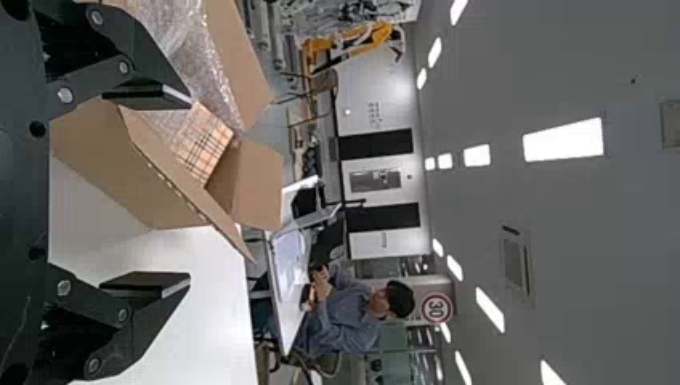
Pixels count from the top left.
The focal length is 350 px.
**Question:** Check which of the surface at (514, 307) and the surface at (379, 174) is farther from the camera. Answer in JSON.
**Answer:** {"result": "surface at (379, 174)"}

**Question:** Is the surface at (663, 188) out past 1.2 m from the camera? Answer in JSON.
**Answer:** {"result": true}

**Question:** Is the surface at (339, 348) more distant from the camera than 3 m? Answer in JSON.
**Answer:** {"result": false}

